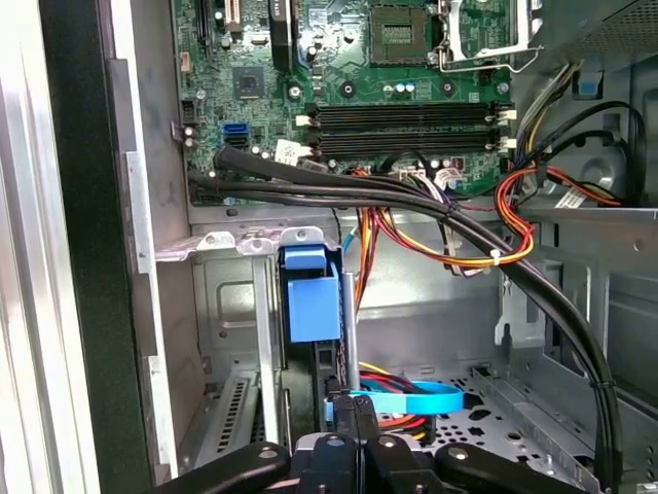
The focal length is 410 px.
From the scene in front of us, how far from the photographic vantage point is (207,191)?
0.271m

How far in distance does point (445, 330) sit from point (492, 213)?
4.09 inches

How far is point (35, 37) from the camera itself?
0.440 feet

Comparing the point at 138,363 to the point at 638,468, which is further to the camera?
the point at 638,468

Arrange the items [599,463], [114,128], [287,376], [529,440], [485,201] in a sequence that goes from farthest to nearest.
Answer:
[485,201] → [529,440] → [599,463] → [287,376] → [114,128]

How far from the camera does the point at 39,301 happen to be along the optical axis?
0.472 ft

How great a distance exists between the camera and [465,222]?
24.8 centimetres

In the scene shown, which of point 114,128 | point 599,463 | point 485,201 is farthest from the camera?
point 485,201

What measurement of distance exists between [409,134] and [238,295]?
18.0 cm

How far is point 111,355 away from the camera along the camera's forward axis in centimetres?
14.6

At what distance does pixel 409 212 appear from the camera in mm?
328

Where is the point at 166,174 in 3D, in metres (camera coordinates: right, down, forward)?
(-0.103, -0.049, 0.256)

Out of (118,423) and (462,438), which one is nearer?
(118,423)

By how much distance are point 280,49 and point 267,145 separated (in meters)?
0.074

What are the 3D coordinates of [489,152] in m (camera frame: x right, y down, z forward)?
(0.124, -0.076, 0.312)

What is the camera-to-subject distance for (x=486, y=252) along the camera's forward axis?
0.241 metres

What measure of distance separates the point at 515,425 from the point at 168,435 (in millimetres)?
215

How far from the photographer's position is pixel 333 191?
234 millimetres

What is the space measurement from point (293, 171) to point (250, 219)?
9.0cm

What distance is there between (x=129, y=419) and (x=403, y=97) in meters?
0.266

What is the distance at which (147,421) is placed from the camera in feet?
0.501

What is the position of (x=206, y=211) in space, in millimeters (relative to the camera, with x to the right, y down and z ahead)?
(-92, -30, 304)

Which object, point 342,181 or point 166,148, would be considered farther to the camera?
point 166,148
